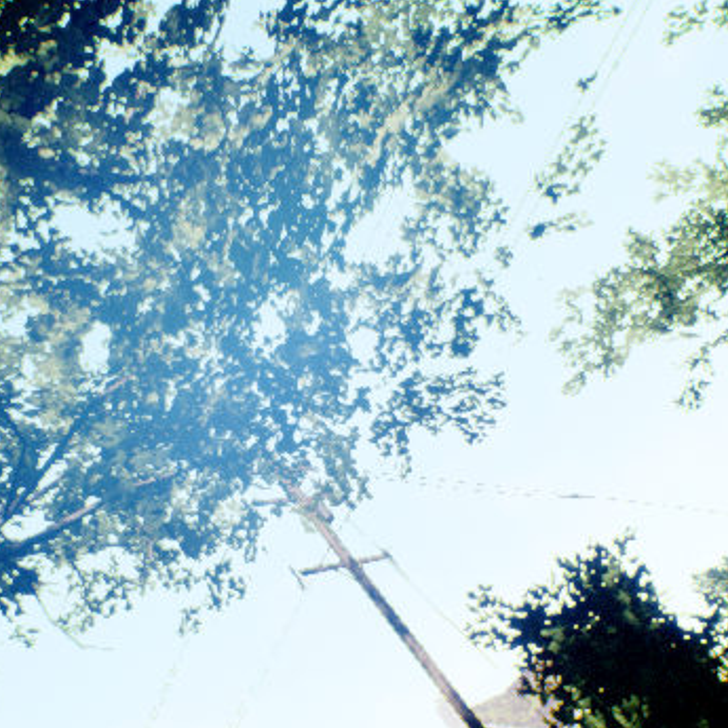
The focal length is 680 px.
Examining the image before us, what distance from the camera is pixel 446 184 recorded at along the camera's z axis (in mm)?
10270

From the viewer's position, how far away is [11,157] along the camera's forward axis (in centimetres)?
287

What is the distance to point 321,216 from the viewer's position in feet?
12.7

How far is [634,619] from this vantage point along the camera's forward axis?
7.74 meters

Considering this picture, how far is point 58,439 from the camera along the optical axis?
824 cm

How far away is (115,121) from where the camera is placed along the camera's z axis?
2649 mm

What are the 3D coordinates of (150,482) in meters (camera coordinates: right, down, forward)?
(-2.32, 1.29, 6.90)

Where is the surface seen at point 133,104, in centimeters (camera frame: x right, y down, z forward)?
(-88, -96, 256)

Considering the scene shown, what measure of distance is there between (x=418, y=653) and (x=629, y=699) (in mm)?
3591

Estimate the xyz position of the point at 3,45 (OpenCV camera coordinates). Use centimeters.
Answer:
(-128, -110, 237)

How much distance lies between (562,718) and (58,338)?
6.91m

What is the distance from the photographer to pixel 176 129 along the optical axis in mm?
8493

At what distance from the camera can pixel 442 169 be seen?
10.5 meters

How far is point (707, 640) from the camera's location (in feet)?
24.9

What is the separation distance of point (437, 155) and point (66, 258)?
8010 mm

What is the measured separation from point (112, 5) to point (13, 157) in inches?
103
